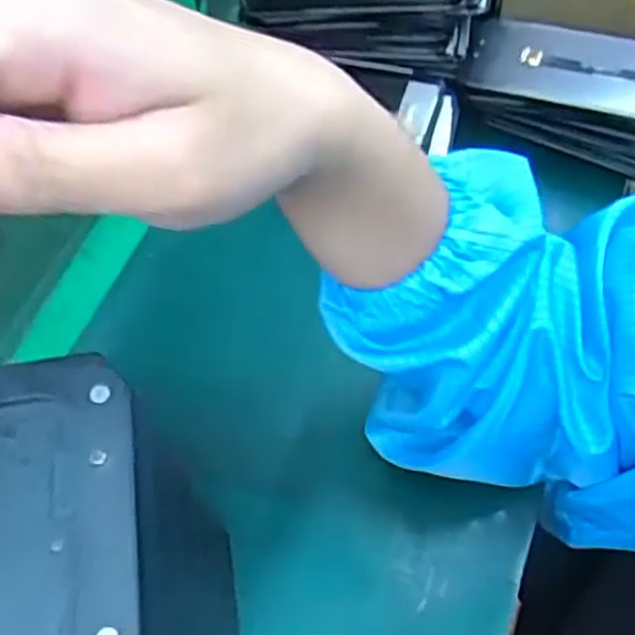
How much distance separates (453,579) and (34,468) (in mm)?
253

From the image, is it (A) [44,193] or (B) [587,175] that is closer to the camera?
(A) [44,193]

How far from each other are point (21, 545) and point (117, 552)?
32 millimetres

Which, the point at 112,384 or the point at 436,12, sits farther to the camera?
the point at 436,12

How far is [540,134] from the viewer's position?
1.813 feet

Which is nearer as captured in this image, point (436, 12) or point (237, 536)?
point (237, 536)

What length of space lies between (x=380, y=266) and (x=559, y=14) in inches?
14.29

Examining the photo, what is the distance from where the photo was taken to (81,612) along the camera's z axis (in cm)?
22.2

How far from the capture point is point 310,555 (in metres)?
0.421

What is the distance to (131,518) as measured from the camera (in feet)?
0.769

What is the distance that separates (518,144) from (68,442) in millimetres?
436

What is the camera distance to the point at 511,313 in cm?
31.2

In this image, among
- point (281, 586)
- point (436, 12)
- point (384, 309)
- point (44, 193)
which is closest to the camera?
point (44, 193)

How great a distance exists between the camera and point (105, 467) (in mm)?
241

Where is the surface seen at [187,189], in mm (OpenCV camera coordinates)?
(-33, -33, 203)

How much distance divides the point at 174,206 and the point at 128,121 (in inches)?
0.92

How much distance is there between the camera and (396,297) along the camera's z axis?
12.15 inches

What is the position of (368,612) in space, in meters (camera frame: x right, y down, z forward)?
(0.028, 0.164, 0.405)

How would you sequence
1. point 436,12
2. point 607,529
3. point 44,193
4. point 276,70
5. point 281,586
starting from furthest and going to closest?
1. point 436,12
2. point 281,586
3. point 607,529
4. point 276,70
5. point 44,193

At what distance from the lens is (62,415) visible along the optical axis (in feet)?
0.823

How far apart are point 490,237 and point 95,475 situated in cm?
17.4

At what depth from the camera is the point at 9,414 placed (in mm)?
256

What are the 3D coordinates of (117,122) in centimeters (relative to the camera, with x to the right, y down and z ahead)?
(-4.9, -4.8, 19.6)
